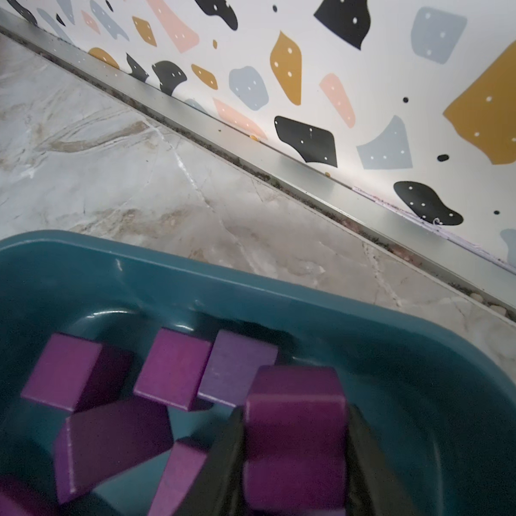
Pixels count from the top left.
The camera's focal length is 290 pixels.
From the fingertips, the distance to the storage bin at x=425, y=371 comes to 61 mm.
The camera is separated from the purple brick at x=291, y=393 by 85 mm.
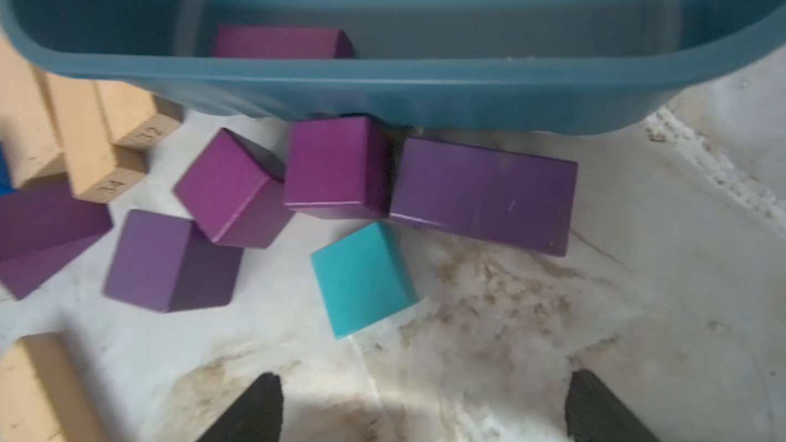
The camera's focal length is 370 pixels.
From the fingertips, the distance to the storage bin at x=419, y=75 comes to 75 mm.
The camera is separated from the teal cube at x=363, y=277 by 130 mm.
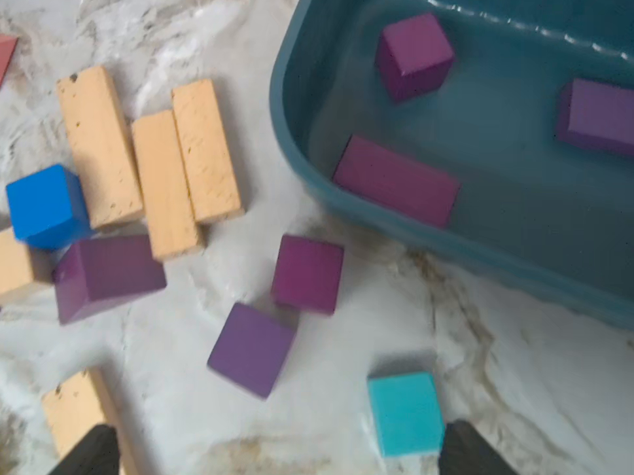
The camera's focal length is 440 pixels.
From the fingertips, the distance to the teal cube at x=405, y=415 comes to 118 mm.
